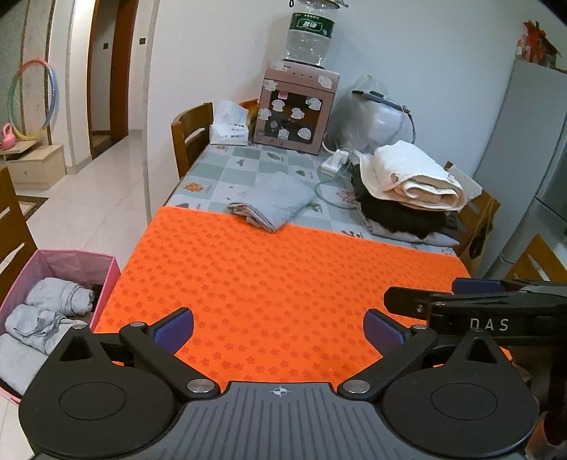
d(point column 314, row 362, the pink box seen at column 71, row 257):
0.624 m.
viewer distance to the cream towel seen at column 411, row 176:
0.509 m.
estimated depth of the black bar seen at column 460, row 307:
0.106 m.
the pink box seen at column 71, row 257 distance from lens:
0.525 m.
